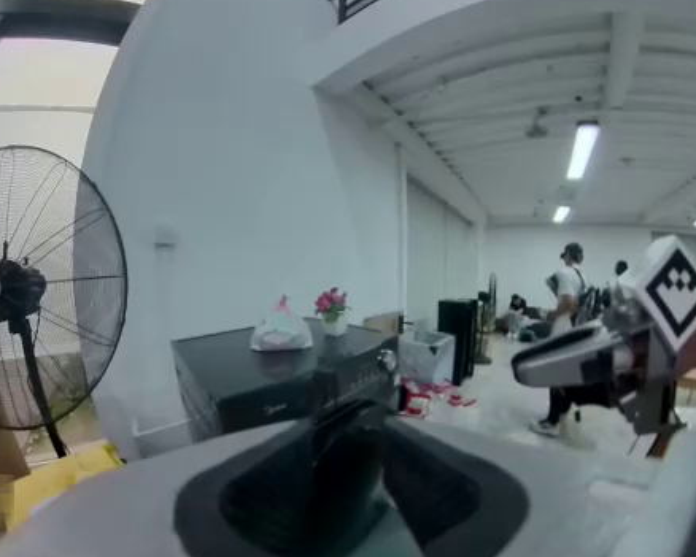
### The spot at column 436, row 140 is further than the spot at column 154, row 424 by how much in centimetres?
176.3 cm behind.

### Range to the spot at column 205, row 289 in centimetres?
98.4 cm.

### I need to know: is the spot at column 534, row 359 nearer the camera than the spot at column 170, row 349 is?
yes

### Could you figure out which of the spot at column 391, row 216 and the spot at column 431, row 238 is farther away?
The spot at column 431, row 238 is the farther one.

### I need the actual distance from the spot at column 154, row 424 to the spot at column 170, row 349, not the on-screen one. [centimetres]
I get 34.4 cm.

